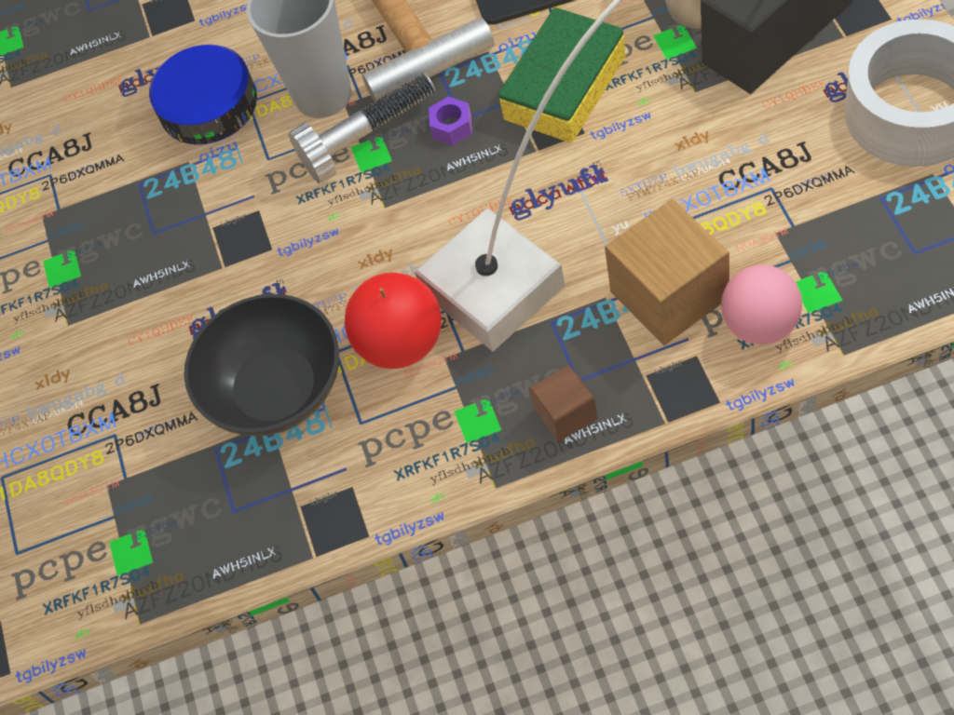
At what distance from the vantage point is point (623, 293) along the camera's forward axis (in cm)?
112.1

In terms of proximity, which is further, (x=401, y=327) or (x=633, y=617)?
(x=633, y=617)

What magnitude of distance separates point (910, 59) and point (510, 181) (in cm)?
36.6

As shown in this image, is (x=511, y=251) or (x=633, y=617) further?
(x=633, y=617)

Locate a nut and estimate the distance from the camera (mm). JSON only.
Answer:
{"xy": [448, 112], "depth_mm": 1245}

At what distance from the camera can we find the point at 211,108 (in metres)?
1.248

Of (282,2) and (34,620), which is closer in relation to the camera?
(34,620)

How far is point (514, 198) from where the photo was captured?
120.2 cm

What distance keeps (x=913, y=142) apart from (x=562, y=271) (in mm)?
278

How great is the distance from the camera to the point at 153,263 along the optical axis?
4.009 feet

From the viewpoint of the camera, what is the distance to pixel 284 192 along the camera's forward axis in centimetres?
123.8

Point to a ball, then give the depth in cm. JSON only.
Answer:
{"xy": [761, 304], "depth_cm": 106.1}

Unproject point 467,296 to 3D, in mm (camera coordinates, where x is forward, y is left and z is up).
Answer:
(1123, 7, 45)

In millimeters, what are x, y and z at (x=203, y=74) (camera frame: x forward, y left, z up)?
(1268, 226, 235)

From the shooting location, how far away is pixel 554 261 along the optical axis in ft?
3.702

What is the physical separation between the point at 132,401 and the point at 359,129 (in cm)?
27.9

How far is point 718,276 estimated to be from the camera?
3.580 feet

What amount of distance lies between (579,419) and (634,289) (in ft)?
0.334

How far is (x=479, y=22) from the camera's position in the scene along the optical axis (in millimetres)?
1263
